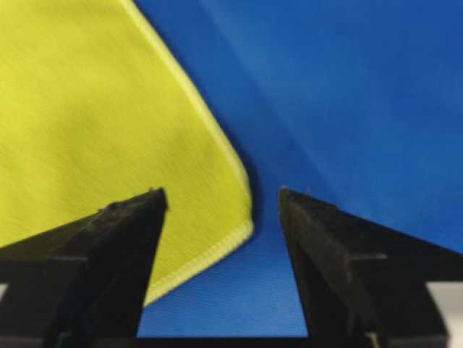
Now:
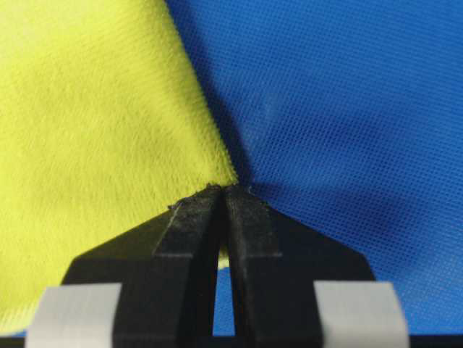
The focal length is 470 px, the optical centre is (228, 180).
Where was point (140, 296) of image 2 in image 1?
on the gripper
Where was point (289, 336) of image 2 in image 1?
on the gripper
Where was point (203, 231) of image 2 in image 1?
on the gripper
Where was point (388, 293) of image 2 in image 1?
out of view
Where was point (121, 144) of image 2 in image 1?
out of view
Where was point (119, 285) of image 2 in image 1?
on the gripper
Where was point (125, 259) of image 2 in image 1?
on the gripper
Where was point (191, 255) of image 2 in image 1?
on the gripper
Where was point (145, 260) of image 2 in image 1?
on the gripper
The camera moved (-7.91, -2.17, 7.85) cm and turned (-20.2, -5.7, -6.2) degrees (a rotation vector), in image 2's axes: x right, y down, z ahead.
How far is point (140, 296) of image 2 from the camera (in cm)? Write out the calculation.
In image 1: it moves with the camera, so can't triangulate
Depth ≈ 7.8 cm
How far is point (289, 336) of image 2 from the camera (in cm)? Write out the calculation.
In image 1: it moves with the camera, so can't triangulate
Depth ≈ 7.7 cm
